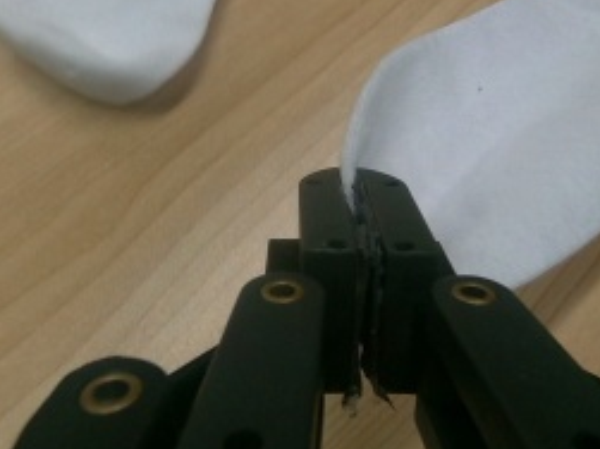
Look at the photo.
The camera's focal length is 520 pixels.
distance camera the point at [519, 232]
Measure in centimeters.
13.7
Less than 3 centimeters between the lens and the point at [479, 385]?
no
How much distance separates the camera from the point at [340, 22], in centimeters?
19.8
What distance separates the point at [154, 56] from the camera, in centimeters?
17.9
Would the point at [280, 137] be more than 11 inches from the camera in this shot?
no
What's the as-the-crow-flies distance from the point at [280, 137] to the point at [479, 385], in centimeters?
13.1
